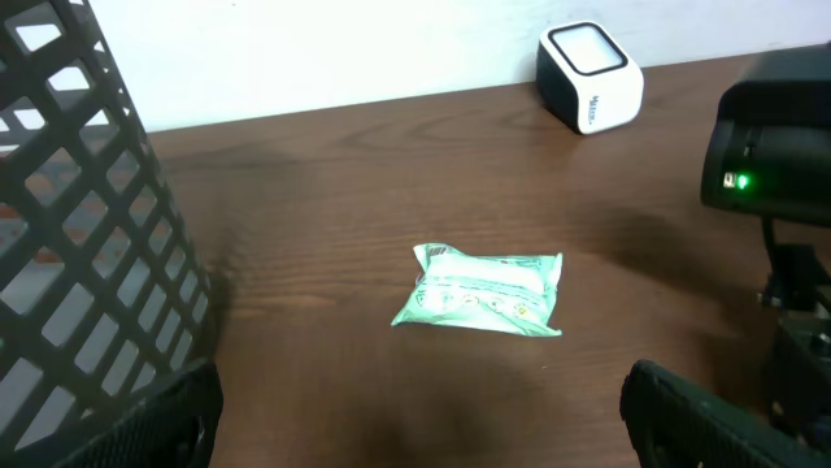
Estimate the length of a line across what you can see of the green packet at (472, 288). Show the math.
Physical size ≈ 10.8 cm
Edges: (417, 284), (556, 295)
Size in the image = √((556 - 417)² + (295 - 284)²) = 139 px
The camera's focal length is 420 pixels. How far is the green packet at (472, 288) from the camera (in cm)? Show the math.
Distance from the camera = focal length · physical size / size in the image = 420 · 10.8 / 139 = 32.6 cm
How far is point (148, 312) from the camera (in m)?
0.232
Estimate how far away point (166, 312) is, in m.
0.251
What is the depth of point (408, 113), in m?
0.561
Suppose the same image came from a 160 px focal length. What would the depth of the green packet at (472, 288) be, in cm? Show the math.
Distance from the camera = focal length · physical size / size in the image = 160 · 10.8 / 139 = 12.4 cm
